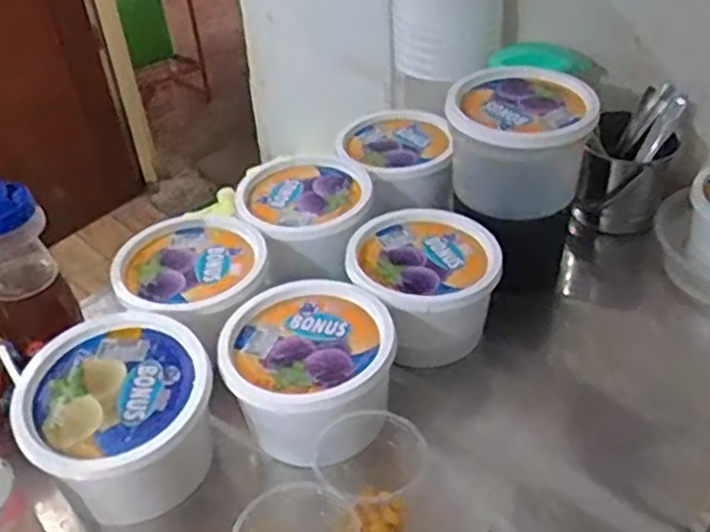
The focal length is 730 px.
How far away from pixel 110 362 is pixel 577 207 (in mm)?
690

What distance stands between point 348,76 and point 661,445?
1135mm

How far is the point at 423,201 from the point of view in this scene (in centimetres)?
103.1

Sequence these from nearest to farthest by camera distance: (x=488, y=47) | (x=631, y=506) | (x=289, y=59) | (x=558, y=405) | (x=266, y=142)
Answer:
(x=631, y=506), (x=558, y=405), (x=488, y=47), (x=289, y=59), (x=266, y=142)

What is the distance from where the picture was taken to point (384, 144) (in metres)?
1.10

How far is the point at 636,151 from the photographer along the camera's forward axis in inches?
45.57

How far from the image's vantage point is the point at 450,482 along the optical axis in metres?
0.76

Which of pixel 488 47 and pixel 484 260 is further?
pixel 488 47

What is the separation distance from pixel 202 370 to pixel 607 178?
638 millimetres

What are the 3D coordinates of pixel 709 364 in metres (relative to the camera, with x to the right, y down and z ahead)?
(0.526, 0.146, 1.062)

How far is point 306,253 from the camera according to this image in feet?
3.08

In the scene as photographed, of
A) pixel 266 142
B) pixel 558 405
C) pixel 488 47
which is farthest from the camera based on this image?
pixel 266 142

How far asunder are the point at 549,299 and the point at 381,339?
32.9 centimetres

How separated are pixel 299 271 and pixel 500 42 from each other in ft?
1.91

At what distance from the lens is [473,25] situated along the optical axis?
1166 mm

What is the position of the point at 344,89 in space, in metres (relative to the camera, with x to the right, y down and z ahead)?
(-0.024, -0.419, 1.745)

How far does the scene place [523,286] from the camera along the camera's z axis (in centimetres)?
96.3

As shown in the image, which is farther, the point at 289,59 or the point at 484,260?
the point at 289,59

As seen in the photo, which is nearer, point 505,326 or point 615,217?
point 505,326

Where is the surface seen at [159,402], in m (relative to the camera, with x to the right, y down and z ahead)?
(-0.180, 0.126, 0.690)

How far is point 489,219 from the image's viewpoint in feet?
2.99

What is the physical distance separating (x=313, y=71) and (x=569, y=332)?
1.08 meters

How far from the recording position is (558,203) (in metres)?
1.01
